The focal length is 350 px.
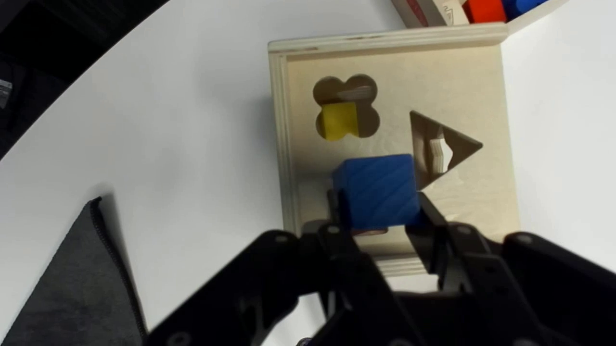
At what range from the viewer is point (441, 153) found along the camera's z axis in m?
0.211

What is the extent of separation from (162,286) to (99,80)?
0.204 m

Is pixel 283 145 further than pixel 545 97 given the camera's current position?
No

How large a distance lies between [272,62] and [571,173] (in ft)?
1.046

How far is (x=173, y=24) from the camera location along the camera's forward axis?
0.340 metres

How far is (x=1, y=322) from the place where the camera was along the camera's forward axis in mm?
327

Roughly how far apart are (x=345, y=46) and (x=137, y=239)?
262mm

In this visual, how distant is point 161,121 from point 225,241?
13.0 cm

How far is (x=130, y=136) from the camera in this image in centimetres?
33.5

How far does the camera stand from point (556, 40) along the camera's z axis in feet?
1.144

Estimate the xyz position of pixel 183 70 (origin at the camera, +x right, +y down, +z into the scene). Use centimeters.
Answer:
(-12.2, -10.0, 33.9)

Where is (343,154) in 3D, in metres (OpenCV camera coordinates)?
(0.019, -0.011, 0.206)

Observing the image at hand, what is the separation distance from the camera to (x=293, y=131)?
0.205m

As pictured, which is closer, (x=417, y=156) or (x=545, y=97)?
(x=417, y=156)

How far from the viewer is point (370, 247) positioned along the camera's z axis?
20.8 centimetres

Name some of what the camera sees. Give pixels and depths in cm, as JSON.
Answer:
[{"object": "blue cube", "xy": [382, 189], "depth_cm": 15.2}, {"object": "yellow block", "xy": [340, 120], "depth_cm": 21.0}]

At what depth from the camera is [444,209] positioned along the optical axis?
208 millimetres
